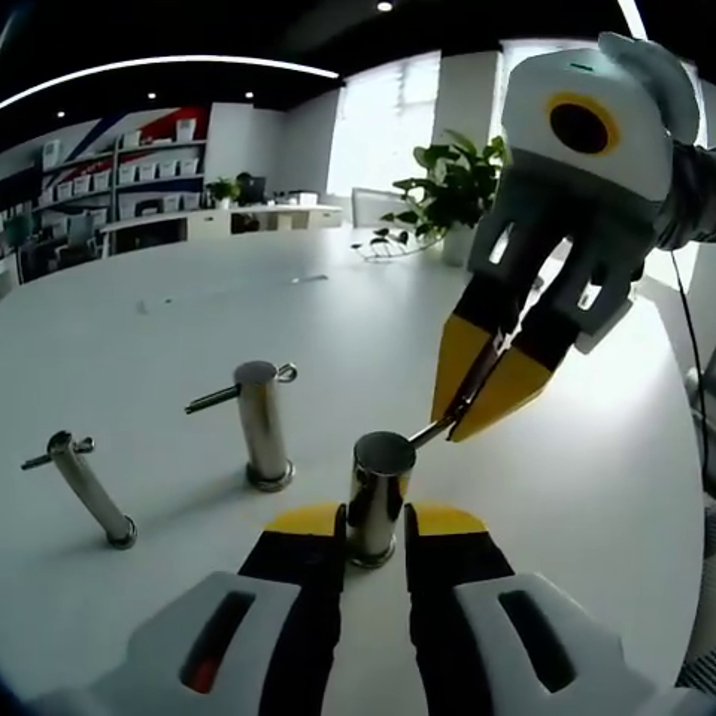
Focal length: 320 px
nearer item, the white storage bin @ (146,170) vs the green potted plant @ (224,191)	the green potted plant
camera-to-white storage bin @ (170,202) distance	3.469 metres
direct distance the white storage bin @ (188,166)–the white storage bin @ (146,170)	0.667 metres
